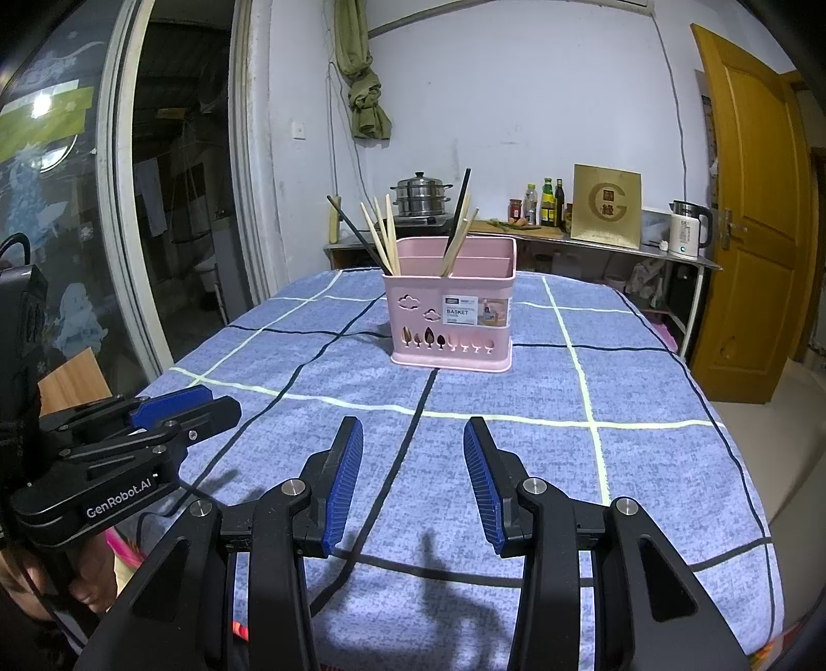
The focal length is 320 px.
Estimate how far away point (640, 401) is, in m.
0.269
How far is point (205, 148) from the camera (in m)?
2.075
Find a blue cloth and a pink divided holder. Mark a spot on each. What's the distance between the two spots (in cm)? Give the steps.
Blue cloth: pixel (428, 597), depth ~ 14.4 cm
Pink divided holder: pixel (477, 352), depth ~ 35.8 cm
Gap across the image ~ 15.5 cm
Depth gap = 35.8 - 14.4 = 21.4 cm
Total distance = sqrt(gap across the image**2 + depth gap**2) = sqrt(15.5**2 + 21.4**2) = 26.4 cm
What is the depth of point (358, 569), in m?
0.163
